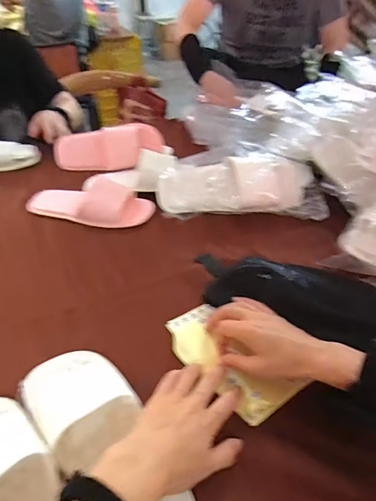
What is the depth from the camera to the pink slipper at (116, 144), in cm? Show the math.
Opposite edges: (53, 159), (164, 140)
Real size parallel to the image plane: about 25.2 cm
Apparent size = sqrt((164 - 53)^2 + (159 - 140)^2) = 113 px
Focal length: about 360 px
Depth = focal length * real size / apparent size = 360 * 25.2 / 113 = 80.3 cm
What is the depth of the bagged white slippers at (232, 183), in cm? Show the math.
Opposite edges: (156, 185), (320, 190)
Real size parallel to the image plane: about 31.5 cm
Apparent size = sqrt((320 - 156)^2 + (190 - 185)^2) = 164 px
Depth = focal length * real size / apparent size = 360 * 31.5 / 164 = 69.1 cm
